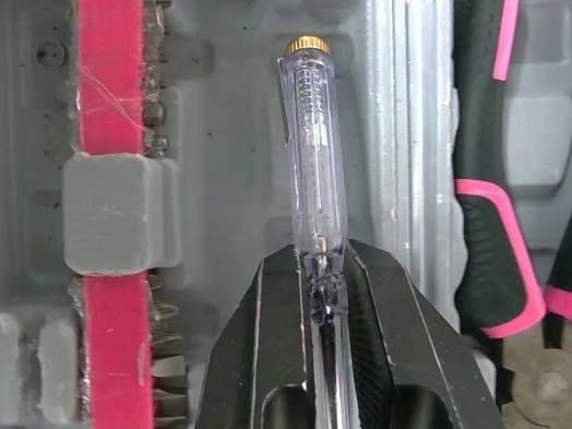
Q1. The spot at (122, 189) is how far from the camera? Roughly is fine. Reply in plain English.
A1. Estimated at 10 centimeters.

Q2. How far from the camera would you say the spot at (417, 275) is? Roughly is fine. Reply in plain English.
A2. Approximately 11 centimeters.

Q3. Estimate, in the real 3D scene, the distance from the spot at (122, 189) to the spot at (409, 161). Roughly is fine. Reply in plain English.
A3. That's roughly 7 centimeters.

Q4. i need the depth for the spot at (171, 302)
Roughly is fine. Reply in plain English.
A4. 11 centimeters or so.

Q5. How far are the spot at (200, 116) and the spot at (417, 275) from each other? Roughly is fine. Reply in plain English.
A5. That's roughly 7 centimeters.

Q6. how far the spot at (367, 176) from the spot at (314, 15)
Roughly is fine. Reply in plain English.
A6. Best guess: 4 centimeters.

